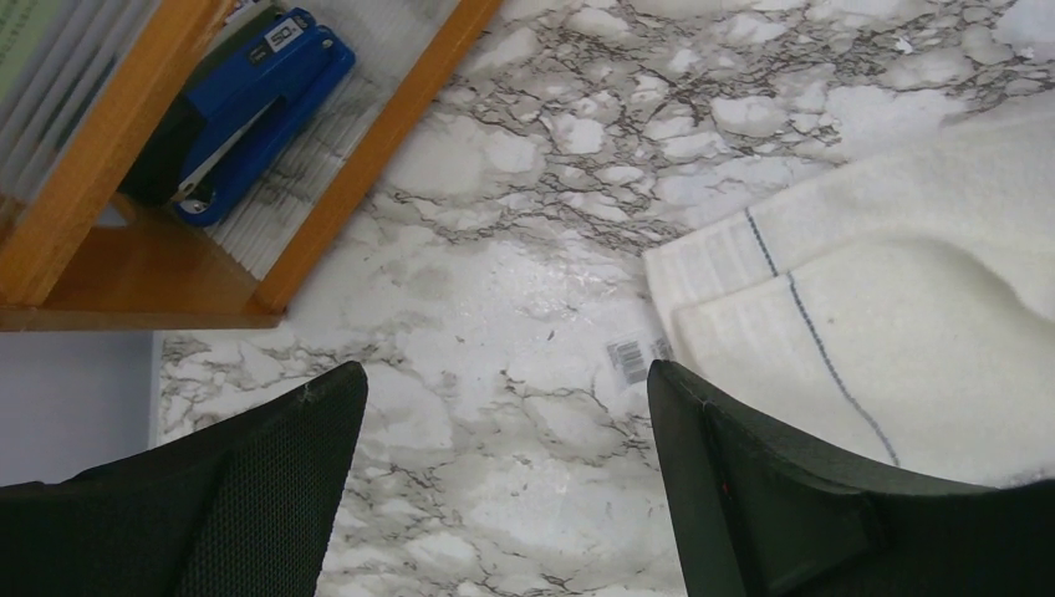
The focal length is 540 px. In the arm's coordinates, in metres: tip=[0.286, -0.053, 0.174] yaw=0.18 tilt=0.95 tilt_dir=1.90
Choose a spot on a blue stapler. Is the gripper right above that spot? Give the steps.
Blue stapler: at (254, 105)
Spot straight below the gripper: (575, 355)
Error right in the picture ≈ -0.180 m
Error up in the picture ≈ 0.146 m
Picture right, in the arm's axes = (cos(yaw), sin(yaw)) = (cos(0.18), sin(0.18)) = (0.984, 0.179)
Picture up, in the arm's axes = (-sin(yaw), cos(yaw)) = (-0.179, 0.984)
Move = error right · picture right + error up · picture up = -0.180 · (0.984, 0.179) + 0.146 · (-0.179, 0.984) = (-0.203, 0.111) m
New position = tip + move = (0.286, -0.053) + (-0.203, 0.111) = (0.083, 0.058) m
Distance to move = √((-0.203)² + 0.111²) = 0.231 m
Lined up (within 0.02 m)? 0.231 ≥ 0.02, so no
